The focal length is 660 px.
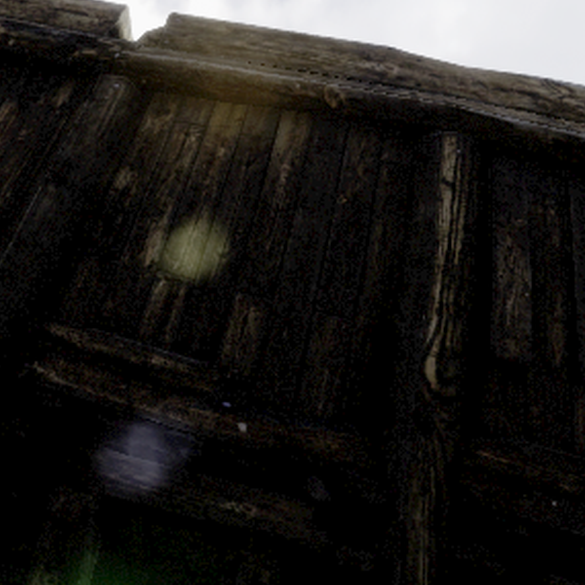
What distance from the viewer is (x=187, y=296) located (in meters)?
3.87

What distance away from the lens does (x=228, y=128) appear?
4663mm

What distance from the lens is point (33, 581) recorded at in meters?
2.82

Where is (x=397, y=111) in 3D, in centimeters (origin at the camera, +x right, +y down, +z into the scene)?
(66, -123, 481)

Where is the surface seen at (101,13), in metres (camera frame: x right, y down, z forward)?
(-1.53, -2.20, 5.14)

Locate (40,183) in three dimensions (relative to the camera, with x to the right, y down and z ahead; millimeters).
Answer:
(-1603, -694, 3983)

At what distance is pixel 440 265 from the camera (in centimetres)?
409

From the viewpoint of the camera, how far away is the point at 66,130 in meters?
4.32

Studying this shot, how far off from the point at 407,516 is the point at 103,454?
1.52m

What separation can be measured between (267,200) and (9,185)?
1684 mm

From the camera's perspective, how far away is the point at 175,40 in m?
5.07

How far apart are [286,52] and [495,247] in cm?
212

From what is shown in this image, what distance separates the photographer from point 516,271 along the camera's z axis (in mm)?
4230

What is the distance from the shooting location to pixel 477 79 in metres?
5.20

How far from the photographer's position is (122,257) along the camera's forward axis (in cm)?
391

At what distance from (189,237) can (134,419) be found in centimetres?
124
